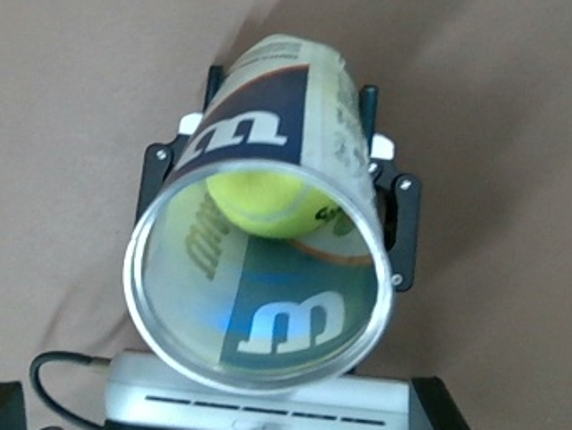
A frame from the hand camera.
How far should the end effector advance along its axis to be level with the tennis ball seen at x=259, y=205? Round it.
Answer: 8 centimeters
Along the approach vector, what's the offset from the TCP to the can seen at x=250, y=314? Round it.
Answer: 6 centimeters
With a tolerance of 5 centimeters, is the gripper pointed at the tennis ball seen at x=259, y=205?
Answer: yes
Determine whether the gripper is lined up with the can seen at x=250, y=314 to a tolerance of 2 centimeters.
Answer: yes
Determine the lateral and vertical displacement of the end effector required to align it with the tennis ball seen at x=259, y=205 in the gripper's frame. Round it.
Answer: right by 1 centimeter, then up by 3 centimeters
